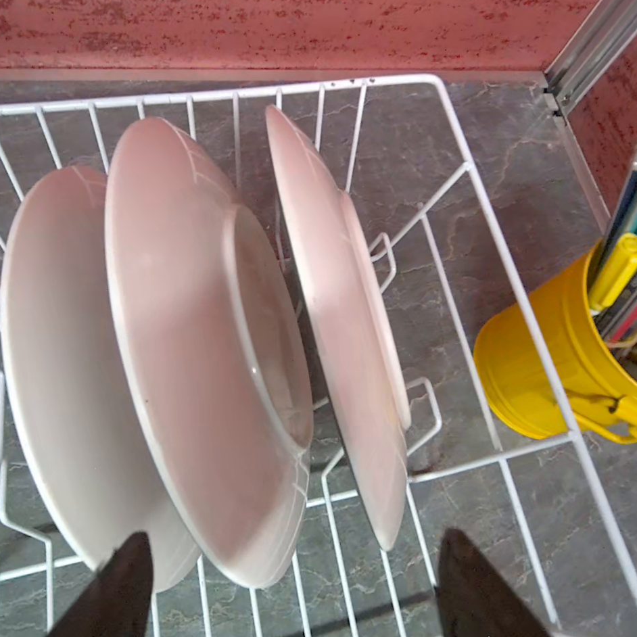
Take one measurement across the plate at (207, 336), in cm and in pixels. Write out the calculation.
True span: about 17.5 cm
Opposite edges: (155, 118), (269, 584)
Apparent span = sqrt((269 - 155)^2 + (584 - 118)^2) = 480 px
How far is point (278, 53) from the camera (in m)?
0.426
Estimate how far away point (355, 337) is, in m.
0.148
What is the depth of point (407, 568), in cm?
27.9
